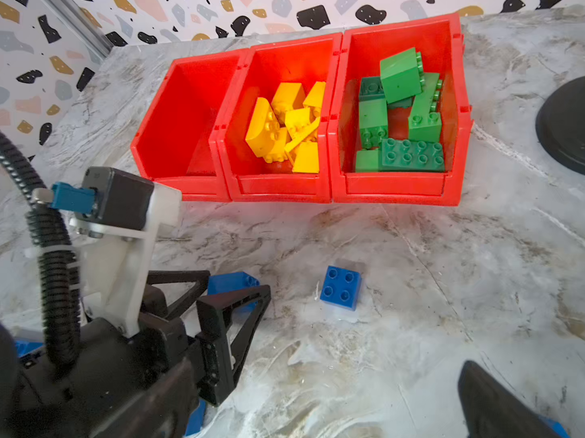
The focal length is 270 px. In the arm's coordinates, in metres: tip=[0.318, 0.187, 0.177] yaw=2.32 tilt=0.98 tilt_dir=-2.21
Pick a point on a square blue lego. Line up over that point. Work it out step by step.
Square blue lego: pixel (341, 280)
Going straight down, the gripper lands at: (372, 375)
Offset right in the picture ≈ -0.020 m
Offset up in the picture ≈ 0.073 m
Picture right, in the arm's axes = (cos(yaw), sin(yaw)) = (cos(2.32), sin(2.32)) = (-0.681, 0.732)
Picture up, in the arm's axes = (-sin(yaw), cos(yaw)) = (-0.732, -0.681)
Move = offset right × picture right + offset up × picture up = -0.020 × (-0.681, 0.732) + 0.073 × (-0.732, -0.681) = (-0.040, -0.064) m
Target = tip + move = (0.318, 0.187) + (-0.040, -0.064) = (0.278, 0.123) m
Distance to move = √((-0.040)² + (-0.064)²) = 0.075 m
Lined up before the move (within 0.02 m)? 0.075 ≥ 0.02, so no
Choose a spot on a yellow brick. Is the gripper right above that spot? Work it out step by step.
Yellow brick: pixel (263, 125)
Going straight down, the gripper lands at: (372, 375)
Offset right in the picture ≈ -0.099 m
Offset up in the picture ≈ 0.244 m
Picture right, in the arm's axes = (cos(yaw), sin(yaw)) = (cos(2.32), sin(2.32)) = (-0.681, 0.732)
Picture up, in the arm's axes = (-sin(yaw), cos(yaw)) = (-0.732, -0.681)
Move = offset right × picture right + offset up × picture up = -0.099 × (-0.681, 0.732) + 0.244 × (-0.732, -0.681) = (-0.111, -0.239) m
Target = tip + move = (0.318, 0.187) + (-0.111, -0.239) = (0.207, -0.052) m
Distance to move = √((-0.111)² + (-0.239)²) = 0.264 m
Lined up (within 0.02 m)? 0.264 ≥ 0.02, so no
